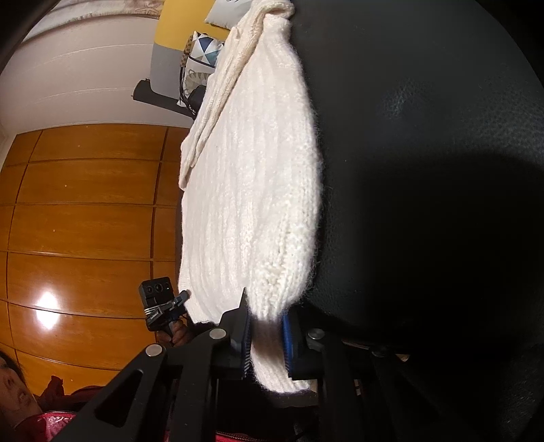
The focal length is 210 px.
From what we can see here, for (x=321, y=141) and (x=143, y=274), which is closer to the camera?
(x=321, y=141)

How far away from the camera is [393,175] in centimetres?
6.8

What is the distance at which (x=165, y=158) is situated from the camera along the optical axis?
1.444 metres

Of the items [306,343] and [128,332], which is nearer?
[306,343]

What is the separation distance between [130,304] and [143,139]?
4.220 feet

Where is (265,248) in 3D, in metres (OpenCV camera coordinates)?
(-0.002, 0.005, 0.103)

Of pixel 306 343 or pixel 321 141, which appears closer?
pixel 306 343

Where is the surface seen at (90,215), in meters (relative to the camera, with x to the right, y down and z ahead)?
(-1.248, -0.151, 1.065)

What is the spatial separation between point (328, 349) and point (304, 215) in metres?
0.058

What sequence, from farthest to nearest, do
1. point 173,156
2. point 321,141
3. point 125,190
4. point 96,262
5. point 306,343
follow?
1. point 173,156
2. point 125,190
3. point 96,262
4. point 321,141
5. point 306,343

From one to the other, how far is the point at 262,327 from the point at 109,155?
180.0cm

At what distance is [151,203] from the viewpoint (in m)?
1.325

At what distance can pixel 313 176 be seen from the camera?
0.094m

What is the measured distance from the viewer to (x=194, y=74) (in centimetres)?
72.5

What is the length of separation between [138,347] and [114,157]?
4.637 ft

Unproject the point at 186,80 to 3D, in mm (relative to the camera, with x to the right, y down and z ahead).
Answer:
(-408, -787, 771)

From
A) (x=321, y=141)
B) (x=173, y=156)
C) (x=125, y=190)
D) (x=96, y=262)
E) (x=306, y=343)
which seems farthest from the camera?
(x=173, y=156)

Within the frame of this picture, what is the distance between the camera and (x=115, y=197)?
1187mm

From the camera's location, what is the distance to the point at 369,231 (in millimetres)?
79

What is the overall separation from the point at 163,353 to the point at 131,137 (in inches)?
74.39

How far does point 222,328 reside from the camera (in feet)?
0.263

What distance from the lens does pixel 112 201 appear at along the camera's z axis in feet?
3.854

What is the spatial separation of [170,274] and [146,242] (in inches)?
10.92
